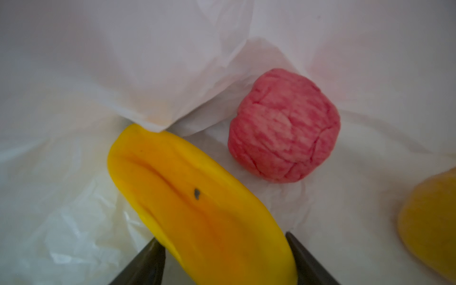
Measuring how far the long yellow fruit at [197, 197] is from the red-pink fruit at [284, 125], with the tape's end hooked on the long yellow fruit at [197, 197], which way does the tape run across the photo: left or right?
Right.
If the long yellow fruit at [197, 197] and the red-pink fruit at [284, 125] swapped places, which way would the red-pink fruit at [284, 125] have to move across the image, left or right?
Left.
